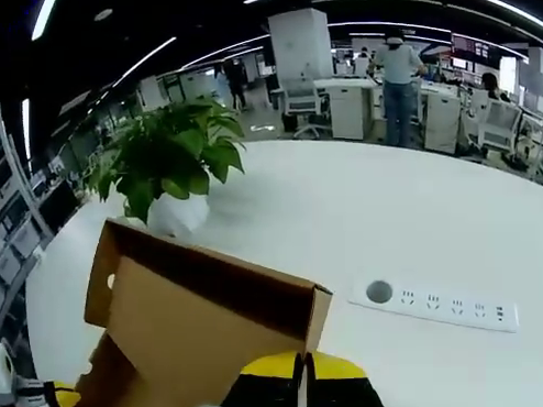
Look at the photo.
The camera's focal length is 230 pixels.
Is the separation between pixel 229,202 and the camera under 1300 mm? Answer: Yes.
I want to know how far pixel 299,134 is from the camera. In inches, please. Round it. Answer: Approximately 129 in.
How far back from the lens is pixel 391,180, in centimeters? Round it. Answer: Approximately 54 cm.
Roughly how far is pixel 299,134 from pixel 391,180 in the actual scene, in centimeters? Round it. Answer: Approximately 289 cm.
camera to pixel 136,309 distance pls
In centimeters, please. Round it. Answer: Approximately 22 cm.
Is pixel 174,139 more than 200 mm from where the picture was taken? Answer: Yes.
